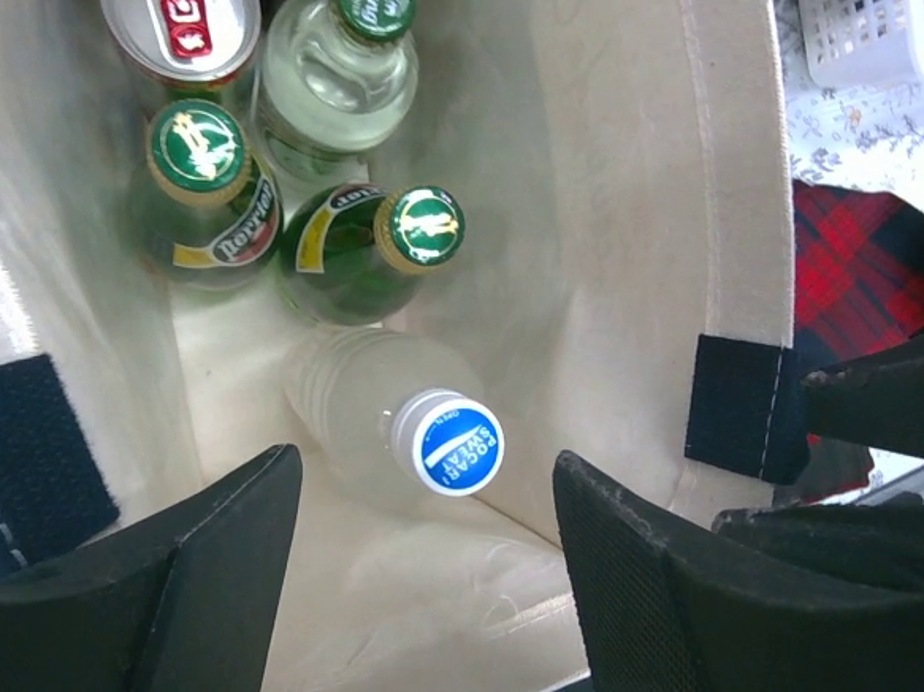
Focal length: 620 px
If the photo were cut vertically halfway between the can at pixel (187,48) and the Perrier-labelled bottle at pixel (360,246), would the can at pixel (187,48) be on the left or right piece?
left
Compared with the spot now at the image centre, does the canvas bag at pixel (606,138) slip out of the picture earlier or later when the camera turns left?
earlier
Claim one: the can at pixel (187,48) sits left of the Perrier-labelled bottle at pixel (360,246). Claim two: the can at pixel (187,48) sits right of the Perrier-labelled bottle at pixel (360,246). Which claim is false, the second claim or the first claim?
the second claim
